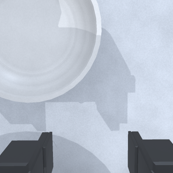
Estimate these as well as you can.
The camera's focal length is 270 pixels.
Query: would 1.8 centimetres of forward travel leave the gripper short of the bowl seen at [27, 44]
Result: yes
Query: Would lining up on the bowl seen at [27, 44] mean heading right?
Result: no
